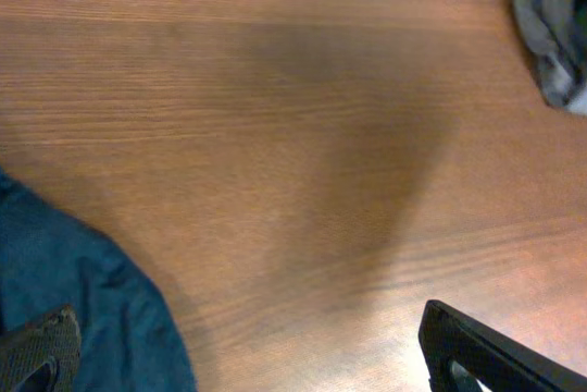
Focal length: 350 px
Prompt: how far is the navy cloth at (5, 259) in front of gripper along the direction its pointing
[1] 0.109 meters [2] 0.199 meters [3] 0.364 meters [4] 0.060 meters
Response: 1

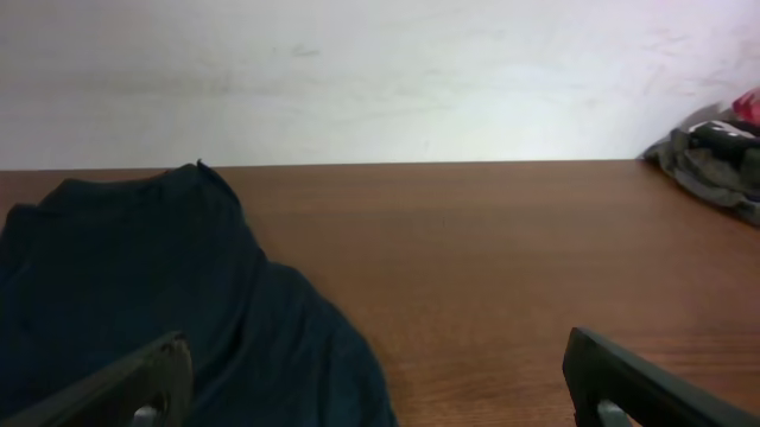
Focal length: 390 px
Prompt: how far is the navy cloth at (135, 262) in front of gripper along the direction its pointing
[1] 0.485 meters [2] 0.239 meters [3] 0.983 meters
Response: 2

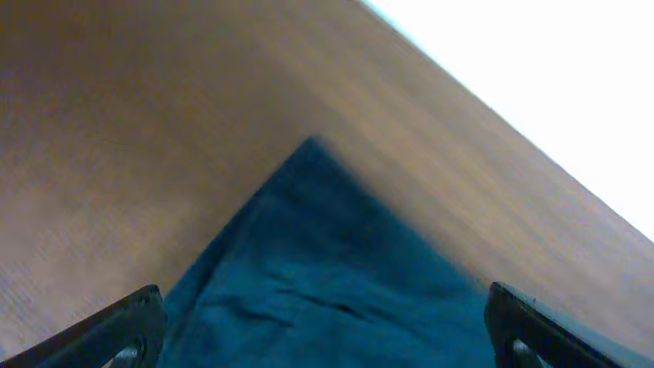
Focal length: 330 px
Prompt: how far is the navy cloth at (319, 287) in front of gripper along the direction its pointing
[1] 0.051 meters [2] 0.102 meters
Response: 2

